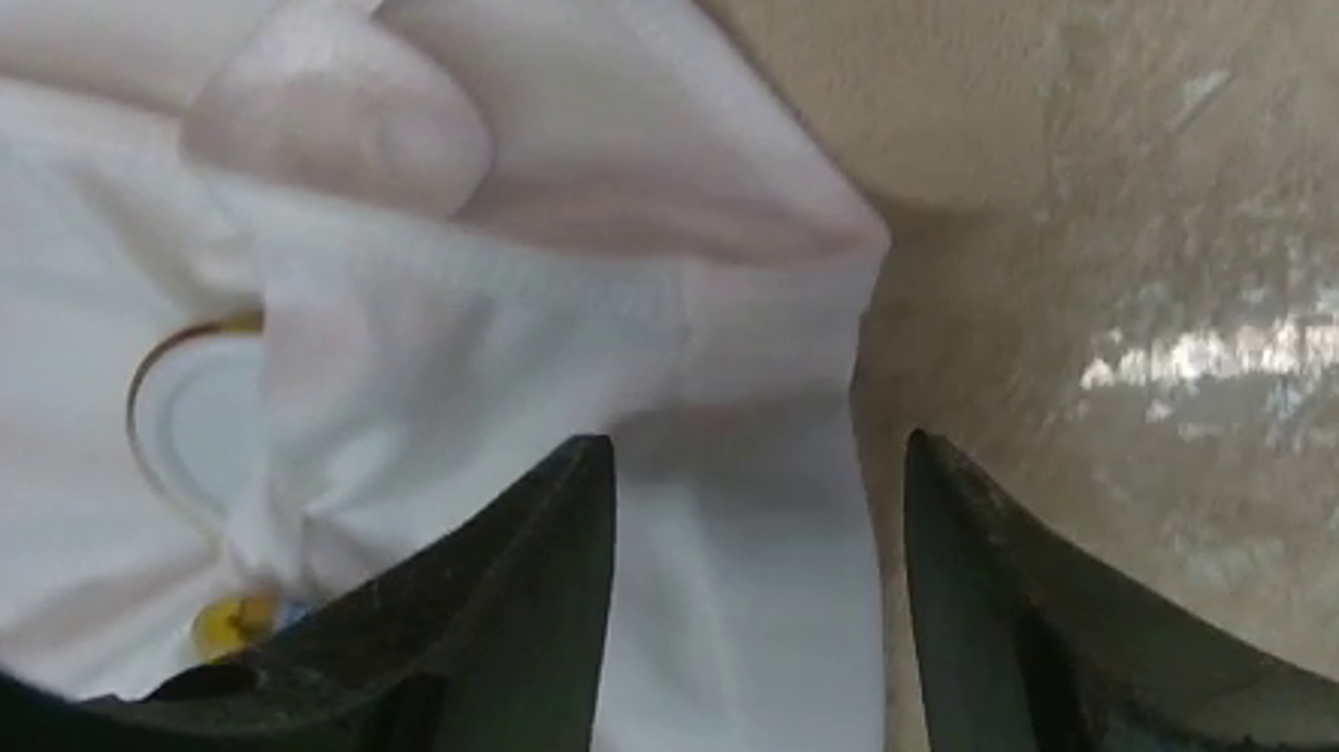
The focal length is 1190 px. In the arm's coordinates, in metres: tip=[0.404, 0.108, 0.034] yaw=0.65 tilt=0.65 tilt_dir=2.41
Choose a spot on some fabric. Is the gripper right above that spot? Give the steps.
Fabric: pixel (382, 104)
Where the gripper would land: (774, 392)
Gap right in the picture ~ -0.053 m
Gap up in the picture ~ 0.040 m
Picture right, in the arm's axes = (cos(yaw), sin(yaw)) = (cos(0.65), sin(0.65)) = (0.796, 0.605)
Picture up, in the arm's axes = (-sin(yaw), cos(yaw)) = (-0.605, 0.796)
Move = gap right * picture right + gap up * picture up = -0.053 * (0.796, 0.605) + 0.040 * (-0.605, 0.796) = (-0.066, 0.000) m
Target = tip + move = (0.404, 0.108) + (-0.066, 0.000) = (0.338, 0.108) m
Length of the move = sqrt((-0.066)**2 + 0.000**2) = 0.066 m
Lined up (within 0.02 m)? 0.066 >= 0.02, so no
